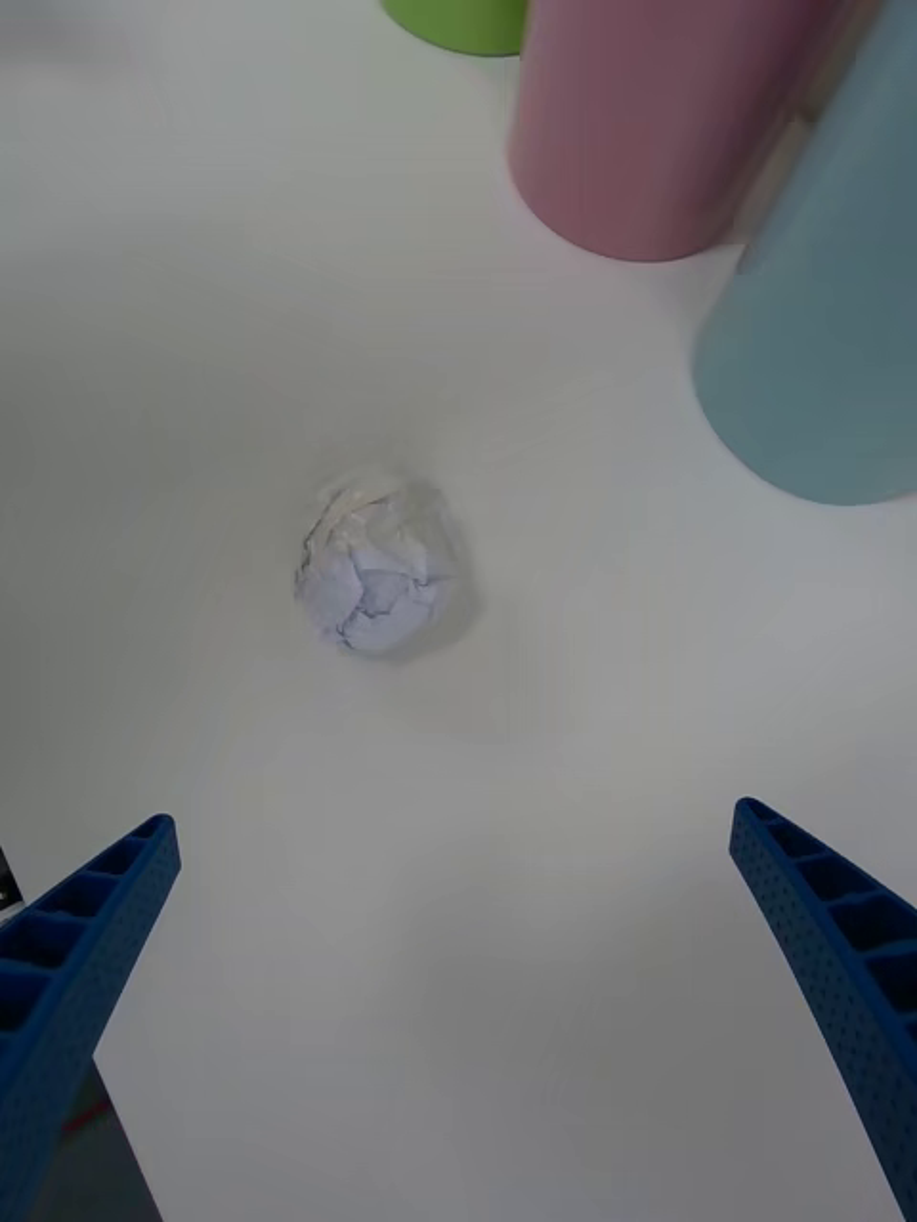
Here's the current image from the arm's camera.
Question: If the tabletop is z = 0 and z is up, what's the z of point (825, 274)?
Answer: Roughly 11.4cm.

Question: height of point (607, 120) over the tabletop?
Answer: Roughly 7.5cm.

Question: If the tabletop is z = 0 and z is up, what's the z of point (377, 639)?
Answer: Roughly 4.0cm.

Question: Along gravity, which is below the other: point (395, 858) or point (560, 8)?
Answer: Point (395, 858).

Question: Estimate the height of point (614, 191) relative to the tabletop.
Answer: Roughly 4.1cm.

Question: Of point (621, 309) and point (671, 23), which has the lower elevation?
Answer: Point (621, 309).

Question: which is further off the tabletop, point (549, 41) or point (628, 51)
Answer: Point (628, 51).

